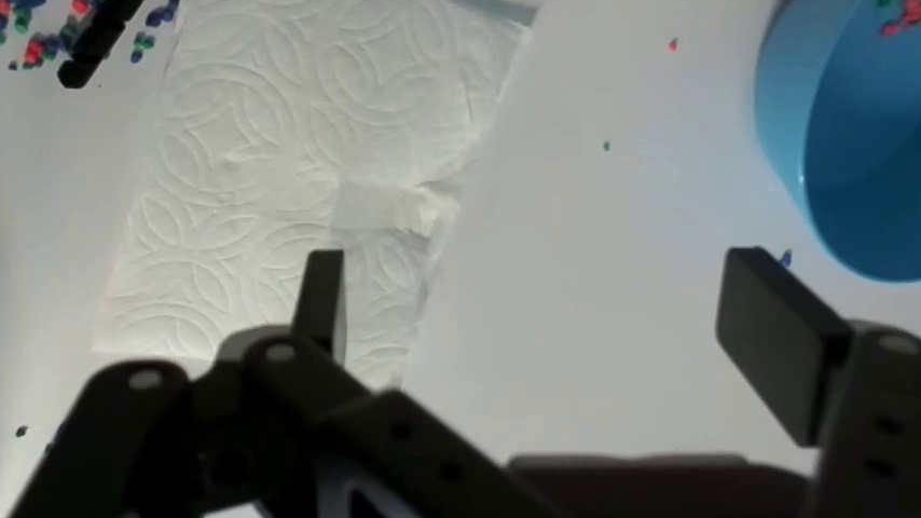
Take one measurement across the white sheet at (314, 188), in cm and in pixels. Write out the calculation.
True size ≈ 14.3 cm
Endpoints: (144, 125), (445, 237)
Apparent size = √((445 - 144)² + (237 - 125)²) = 321 px
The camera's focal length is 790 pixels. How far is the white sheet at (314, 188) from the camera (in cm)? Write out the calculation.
Distance from the camera = focal length × true size / apparent size = 790 × 14.3 / 321 = 35.2 cm
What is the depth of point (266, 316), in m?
0.36
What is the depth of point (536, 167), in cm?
37.3
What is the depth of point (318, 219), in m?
0.35
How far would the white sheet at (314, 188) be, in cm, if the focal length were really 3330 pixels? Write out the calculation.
Distance from the camera = focal length × true size / apparent size = 3330 × 14.3 / 321 = 148.3 cm
